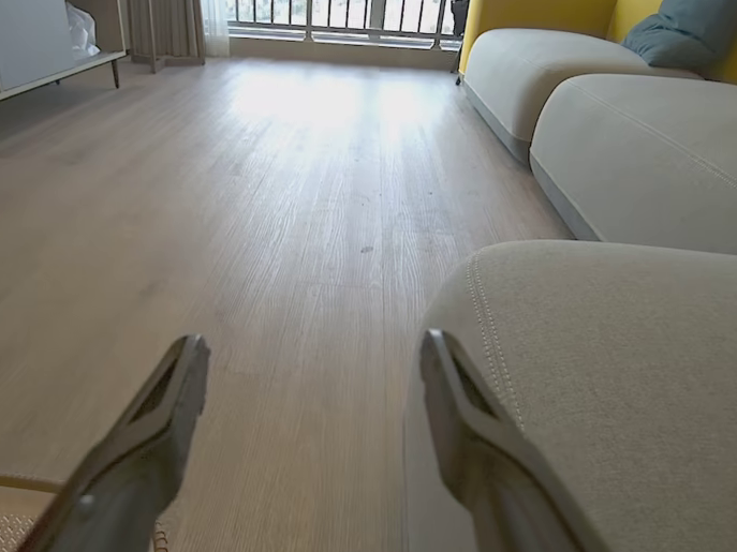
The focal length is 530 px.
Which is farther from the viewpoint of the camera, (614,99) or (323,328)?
(614,99)

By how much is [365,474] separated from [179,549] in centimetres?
24.1

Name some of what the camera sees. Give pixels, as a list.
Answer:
- yellow-backed sofa [695, 91]

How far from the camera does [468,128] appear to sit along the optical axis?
6.889 feet

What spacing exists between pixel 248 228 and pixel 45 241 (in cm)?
45.6

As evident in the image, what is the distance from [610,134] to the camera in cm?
112.1

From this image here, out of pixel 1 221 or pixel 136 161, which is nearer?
pixel 1 221

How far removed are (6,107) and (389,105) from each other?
5.279 ft

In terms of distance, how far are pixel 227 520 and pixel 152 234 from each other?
0.764m

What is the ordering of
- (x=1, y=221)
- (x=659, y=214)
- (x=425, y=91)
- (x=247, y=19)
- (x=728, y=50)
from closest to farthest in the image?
(x=659, y=214) → (x=1, y=221) → (x=728, y=50) → (x=425, y=91) → (x=247, y=19)

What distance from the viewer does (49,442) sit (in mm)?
676

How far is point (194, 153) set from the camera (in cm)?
167.3

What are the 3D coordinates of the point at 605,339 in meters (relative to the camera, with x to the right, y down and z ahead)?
(0.165, 0.044, 0.394)

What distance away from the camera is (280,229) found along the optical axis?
125.7cm

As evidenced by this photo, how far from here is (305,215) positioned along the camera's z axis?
1.332 meters

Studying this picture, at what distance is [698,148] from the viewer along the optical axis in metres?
0.890

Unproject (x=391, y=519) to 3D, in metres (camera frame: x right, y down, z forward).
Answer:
(0.026, 0.290, 0.647)

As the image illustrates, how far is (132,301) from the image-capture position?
0.959 meters
